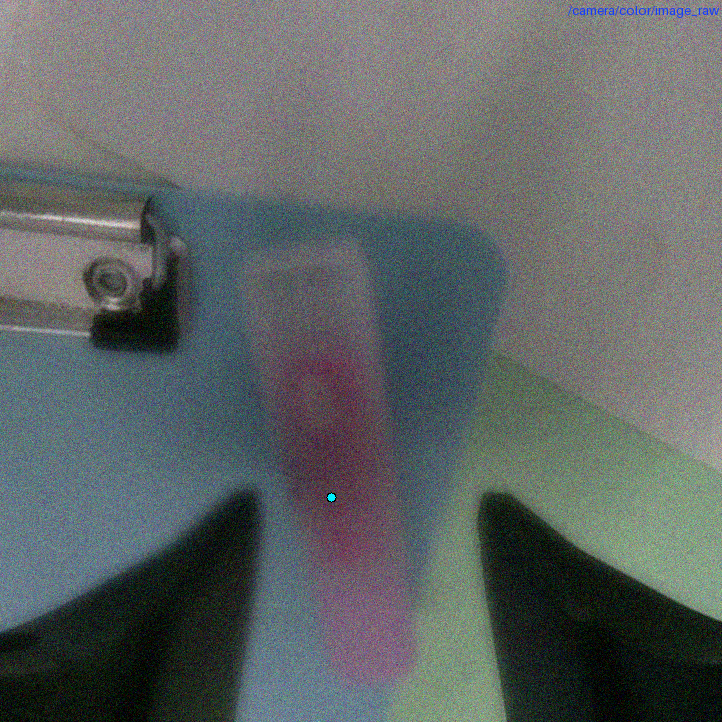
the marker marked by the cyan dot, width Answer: The marker marked by the cyan dot has a width of 0.022 m.
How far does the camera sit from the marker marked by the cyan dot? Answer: The depth of the marker marked by the cyan dot is 0.146 m.
